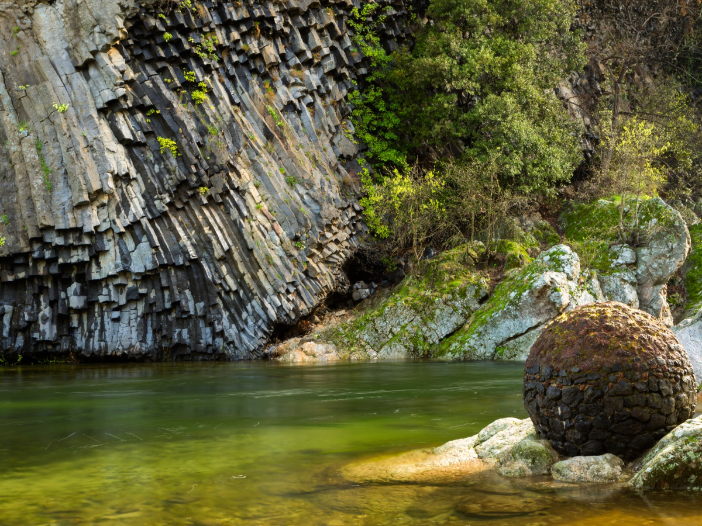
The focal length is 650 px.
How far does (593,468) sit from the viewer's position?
518 centimetres

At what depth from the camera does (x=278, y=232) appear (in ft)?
70.0

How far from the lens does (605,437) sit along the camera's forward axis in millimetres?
5326

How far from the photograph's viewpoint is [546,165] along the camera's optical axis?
2481cm

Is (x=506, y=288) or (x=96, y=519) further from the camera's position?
(x=506, y=288)

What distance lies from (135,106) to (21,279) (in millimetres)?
6222

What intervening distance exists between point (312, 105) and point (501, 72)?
7.25 metres

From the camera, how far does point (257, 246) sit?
2066 centimetres

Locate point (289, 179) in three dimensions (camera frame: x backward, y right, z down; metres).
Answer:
(-22.33, -2.10, -2.84)

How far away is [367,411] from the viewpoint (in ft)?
31.7

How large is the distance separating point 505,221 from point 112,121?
13561 mm

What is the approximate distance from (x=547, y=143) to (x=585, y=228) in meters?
3.91

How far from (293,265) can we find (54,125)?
8.21m

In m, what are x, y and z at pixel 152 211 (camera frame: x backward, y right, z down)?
(-19.79, -5.93, -1.53)

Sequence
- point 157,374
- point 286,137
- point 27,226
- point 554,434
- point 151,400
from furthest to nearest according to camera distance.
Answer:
point 286,137, point 27,226, point 157,374, point 151,400, point 554,434

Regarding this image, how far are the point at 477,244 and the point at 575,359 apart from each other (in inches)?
667

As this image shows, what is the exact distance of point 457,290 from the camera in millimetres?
20325

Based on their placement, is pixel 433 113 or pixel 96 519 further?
pixel 433 113

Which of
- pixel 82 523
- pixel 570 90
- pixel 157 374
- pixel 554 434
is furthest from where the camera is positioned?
pixel 570 90

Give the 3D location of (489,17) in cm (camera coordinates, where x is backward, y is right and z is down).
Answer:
(-2502, 538, -951)

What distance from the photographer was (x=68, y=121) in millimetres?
19391

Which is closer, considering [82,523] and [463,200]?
[82,523]

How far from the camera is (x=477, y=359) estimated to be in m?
18.2
